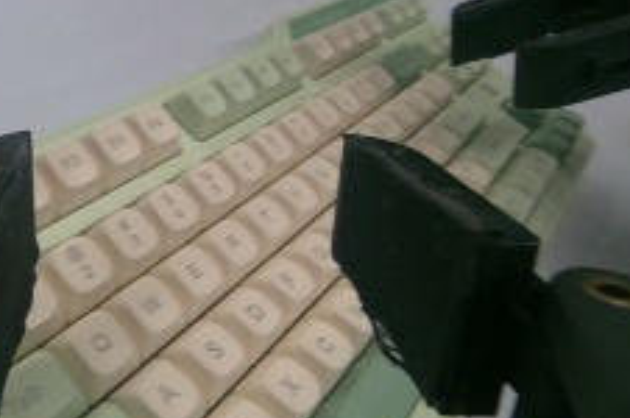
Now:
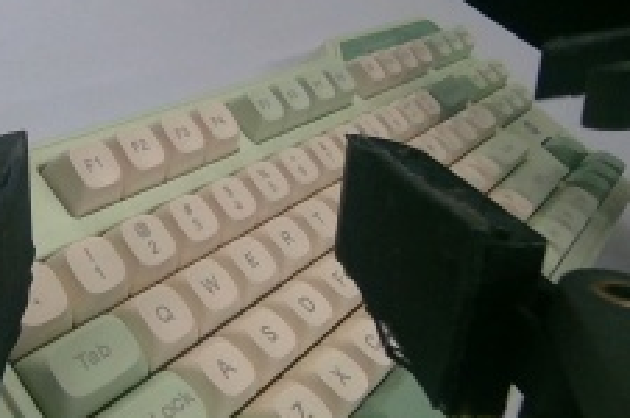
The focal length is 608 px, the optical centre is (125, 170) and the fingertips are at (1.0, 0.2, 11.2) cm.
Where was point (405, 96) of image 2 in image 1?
[356, 72]
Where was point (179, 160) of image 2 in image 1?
[115, 171]
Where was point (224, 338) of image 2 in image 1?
[167, 360]
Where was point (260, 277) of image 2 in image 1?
[205, 288]
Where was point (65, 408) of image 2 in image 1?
out of view
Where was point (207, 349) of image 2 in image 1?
[149, 375]
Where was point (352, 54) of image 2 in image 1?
[301, 32]
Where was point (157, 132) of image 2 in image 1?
[89, 144]
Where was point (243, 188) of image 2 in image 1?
[184, 194]
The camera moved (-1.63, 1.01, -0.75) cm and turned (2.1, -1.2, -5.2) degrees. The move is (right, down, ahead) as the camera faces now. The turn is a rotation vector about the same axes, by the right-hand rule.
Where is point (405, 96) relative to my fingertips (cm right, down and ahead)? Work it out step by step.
In image 1: (356, 72)
Lens distortion: small
Without the rotation = (356, 72) rotated by (-2.1, 1.2, 5.2) degrees = (377, 116)
Parallax in x = 377 − 405 = -28 px
Pixels from centre = 377 − 125 = 252 px
Depth = (focal length × move right − pixels from centre × move ahead) / parallax = (608 × (-1.63) − 252 × (-0.75)) / (-28) = (-991.04 − (-189)) / (-28) = -802.04 / (-28) = 28.6 cm
Right of the camera = (x − centre x) × depth / focal length = (405 − 125) × 28.6 / 608 = 13.2 cm
Down from the camera = (y − centre y) × depth / focal length = (96 − 170) × 28.6 / 608 = -3.5 cm
Offset = (right, down, depth) − fingertips = (13.2, -3.5, 28.6) − (1.0, 0.2, 11.2) = (12.2, -3.7, 17.4) cm
If I closed now, would that point be between the fingertips? no
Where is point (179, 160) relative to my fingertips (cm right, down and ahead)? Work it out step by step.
In image 1: (115, 171)
Lens distortion: small
Without the rotation = (115, 171) rotated by (-2.1, 1.2, 5.2) degrees = (127, 193)
Parallax in x = 127 − 179 = -52 px
Pixels from centre = 127 − 125 = 2 px
Depth = (focal length × move right − pixels from centre × move ahead) / parallax = (608 × (-1.63) − 2 × (-0.75)) / (-52) = (-991.04 − (-1.5)) / (-52) = -989.54 / (-52) = 19.0 cm
Right of the camera = (x − centre x) × depth / focal length = (179 − 125) × 19.0 / 608 = 1.7 cm
Down from the camera = (y − centre y) × depth / focal length = (160 − 170) × 19.0 / 608 = -0.3 cm
Offset = (right, down, depth) − fingertips = (1.7, -0.3, 19.0) − (1.0, 0.2, 11.2) = (0.7, -0.5, 7.8) cm
If I closed now, would that point be between the fingertips? no
